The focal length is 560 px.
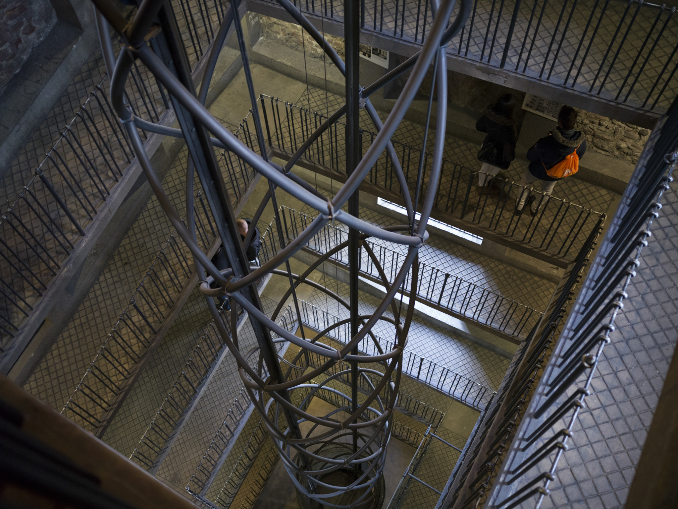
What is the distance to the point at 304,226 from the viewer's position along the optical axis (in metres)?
6.98

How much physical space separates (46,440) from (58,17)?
5953 millimetres

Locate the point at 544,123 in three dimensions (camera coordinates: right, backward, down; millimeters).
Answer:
(2146, -5804, -1365)

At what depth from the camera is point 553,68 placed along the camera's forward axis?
4.39 metres

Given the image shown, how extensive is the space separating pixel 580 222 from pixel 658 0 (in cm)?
214

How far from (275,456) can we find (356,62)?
285 inches

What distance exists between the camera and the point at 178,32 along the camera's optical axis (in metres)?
1.66

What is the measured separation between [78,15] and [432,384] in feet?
19.4

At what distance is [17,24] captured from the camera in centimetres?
491

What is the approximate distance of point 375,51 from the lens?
20.7 ft

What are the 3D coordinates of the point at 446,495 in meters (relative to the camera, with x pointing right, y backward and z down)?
(0.79, -4.11, 1.78)

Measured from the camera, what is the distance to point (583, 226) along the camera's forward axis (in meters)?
5.63

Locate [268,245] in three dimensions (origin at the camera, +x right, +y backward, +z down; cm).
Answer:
(-93, -729, -12)

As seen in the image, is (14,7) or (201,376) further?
(201,376)

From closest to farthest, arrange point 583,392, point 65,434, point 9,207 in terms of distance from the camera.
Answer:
1. point 65,434
2. point 583,392
3. point 9,207

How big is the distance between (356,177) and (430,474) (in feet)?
24.1

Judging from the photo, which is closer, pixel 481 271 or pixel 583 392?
pixel 583 392

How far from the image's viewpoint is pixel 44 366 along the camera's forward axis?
18.0ft

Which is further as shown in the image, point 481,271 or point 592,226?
point 481,271

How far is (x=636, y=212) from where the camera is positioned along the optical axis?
9.58 feet

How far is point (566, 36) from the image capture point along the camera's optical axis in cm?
456

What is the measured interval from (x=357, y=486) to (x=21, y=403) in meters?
3.70

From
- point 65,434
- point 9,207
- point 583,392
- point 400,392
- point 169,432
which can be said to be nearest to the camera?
point 65,434
